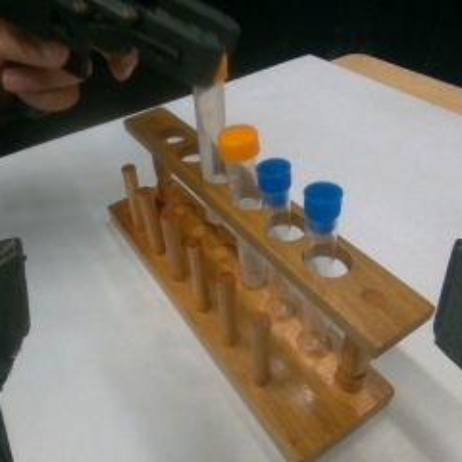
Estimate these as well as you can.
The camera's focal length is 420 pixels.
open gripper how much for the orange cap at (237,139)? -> I'd put it at 2.0cm.
